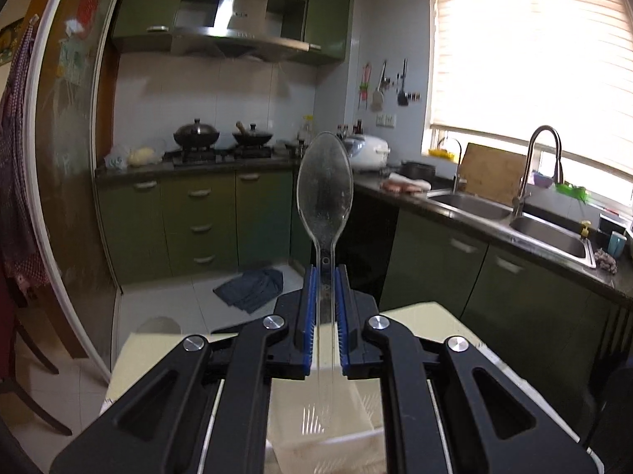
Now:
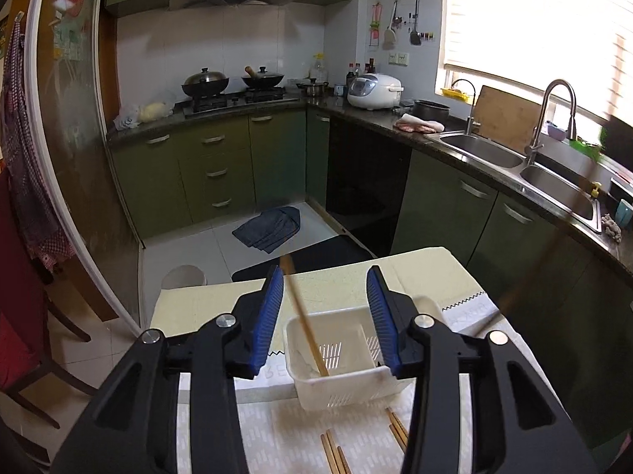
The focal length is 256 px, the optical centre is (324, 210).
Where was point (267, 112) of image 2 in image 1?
[255, 170]
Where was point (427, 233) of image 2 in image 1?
[415, 294]
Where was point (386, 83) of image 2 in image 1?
[373, 145]
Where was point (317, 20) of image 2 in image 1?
[308, 82]
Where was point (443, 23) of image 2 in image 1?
[430, 83]
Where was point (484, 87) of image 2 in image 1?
[470, 144]
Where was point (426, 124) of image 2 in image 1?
[413, 183]
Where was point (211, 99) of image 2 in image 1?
[200, 152]
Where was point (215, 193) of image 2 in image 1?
[198, 249]
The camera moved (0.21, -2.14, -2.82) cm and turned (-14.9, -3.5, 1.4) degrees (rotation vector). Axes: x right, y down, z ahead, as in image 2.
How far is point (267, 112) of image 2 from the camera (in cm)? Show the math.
In image 1: (255, 170)
Lens distortion: too large to triangulate
Depth by eye ≈ 147.4 cm
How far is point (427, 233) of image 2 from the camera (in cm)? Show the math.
In image 1: (415, 294)
Lens distortion: too large to triangulate
Depth by eye ≈ 103.2 cm
